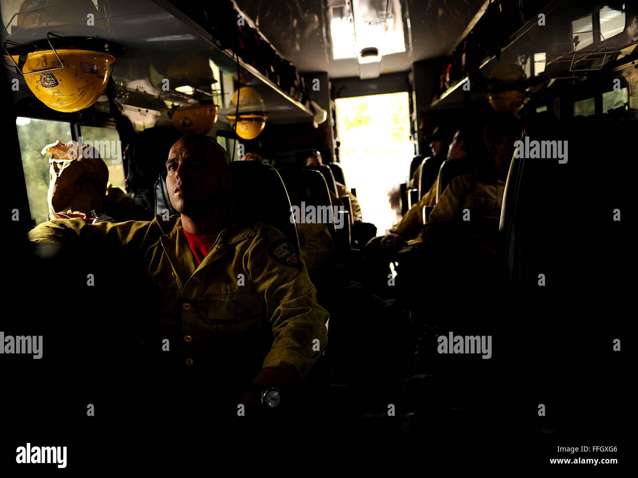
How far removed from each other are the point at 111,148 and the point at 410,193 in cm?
339

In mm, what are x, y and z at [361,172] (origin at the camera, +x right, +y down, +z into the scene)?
(1051, -1628, 11724)

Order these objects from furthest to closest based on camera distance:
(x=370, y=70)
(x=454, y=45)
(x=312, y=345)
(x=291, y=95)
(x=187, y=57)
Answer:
(x=370, y=70) > (x=454, y=45) > (x=291, y=95) > (x=187, y=57) > (x=312, y=345)

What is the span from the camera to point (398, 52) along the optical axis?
27.8 feet

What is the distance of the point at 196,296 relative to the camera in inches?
67.4

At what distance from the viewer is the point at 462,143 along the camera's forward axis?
456cm

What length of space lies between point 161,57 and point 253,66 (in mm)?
1108

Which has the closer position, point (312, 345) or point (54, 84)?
point (312, 345)

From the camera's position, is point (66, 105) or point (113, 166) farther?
point (113, 166)

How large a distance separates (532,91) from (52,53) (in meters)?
5.15

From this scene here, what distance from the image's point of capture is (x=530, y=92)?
18.6 feet

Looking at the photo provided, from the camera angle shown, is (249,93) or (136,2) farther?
(249,93)

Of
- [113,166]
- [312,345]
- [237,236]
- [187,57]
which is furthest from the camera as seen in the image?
[113,166]

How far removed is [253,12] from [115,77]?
195cm

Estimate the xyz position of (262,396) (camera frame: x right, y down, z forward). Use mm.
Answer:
(-157, 439, 1322)

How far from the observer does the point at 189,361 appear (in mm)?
1635

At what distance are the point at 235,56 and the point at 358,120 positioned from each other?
7.40 meters

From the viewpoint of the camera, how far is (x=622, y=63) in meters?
3.93

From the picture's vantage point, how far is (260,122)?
19.0ft

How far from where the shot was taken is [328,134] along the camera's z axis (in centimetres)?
1029

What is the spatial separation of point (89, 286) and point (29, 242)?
1.36ft

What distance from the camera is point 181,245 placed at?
5.95 feet

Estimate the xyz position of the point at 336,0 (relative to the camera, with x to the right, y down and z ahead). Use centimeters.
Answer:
(19, -256, 511)
